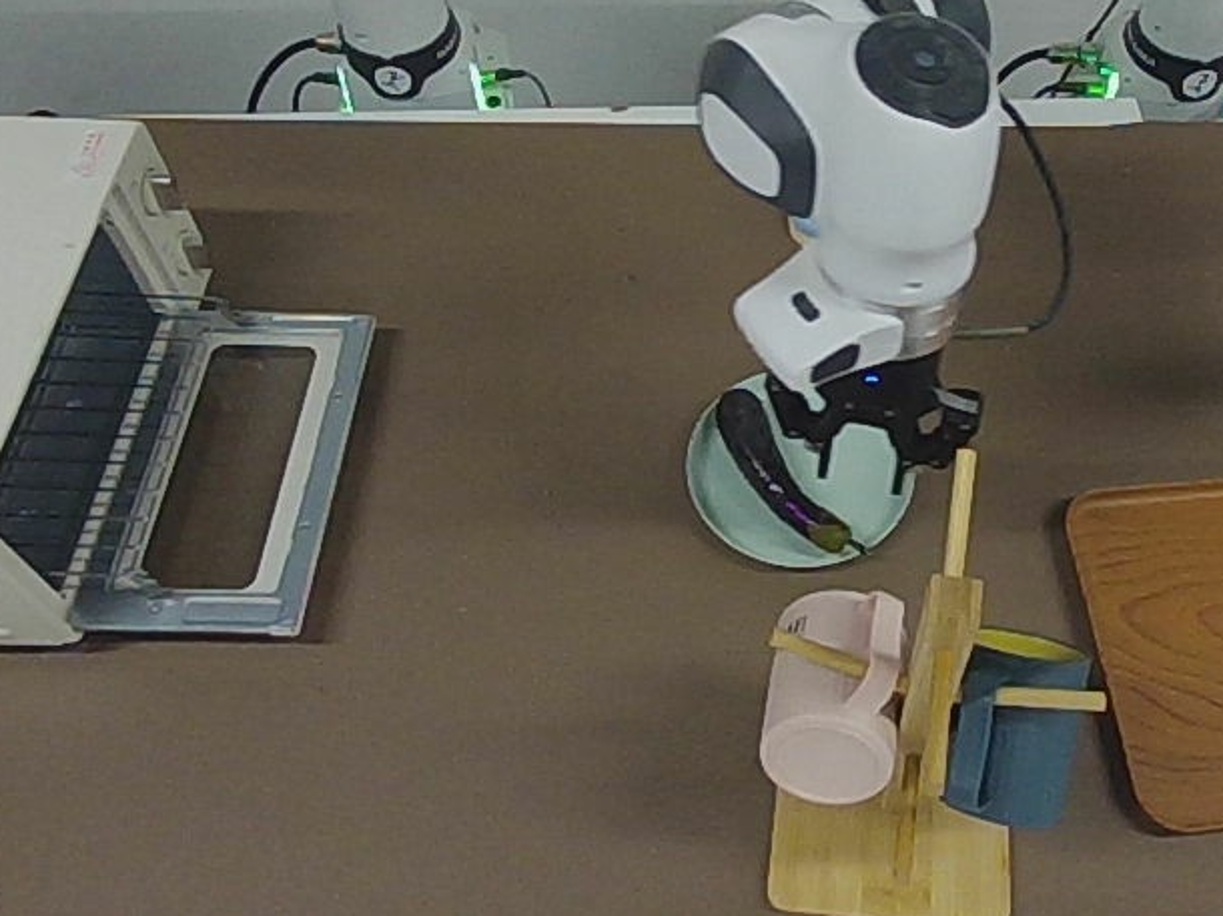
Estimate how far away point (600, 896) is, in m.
0.820
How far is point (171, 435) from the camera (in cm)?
97.5
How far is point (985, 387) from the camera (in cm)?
106.4
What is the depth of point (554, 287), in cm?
112.0
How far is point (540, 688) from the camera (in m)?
0.902
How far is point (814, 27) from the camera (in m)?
0.628
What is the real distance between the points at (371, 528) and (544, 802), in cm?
26.4
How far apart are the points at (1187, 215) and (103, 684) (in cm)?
99.7
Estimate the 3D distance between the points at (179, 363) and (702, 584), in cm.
47.5
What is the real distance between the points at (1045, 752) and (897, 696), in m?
0.095
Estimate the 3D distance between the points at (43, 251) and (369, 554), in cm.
31.6
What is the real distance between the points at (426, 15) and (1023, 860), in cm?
95.3
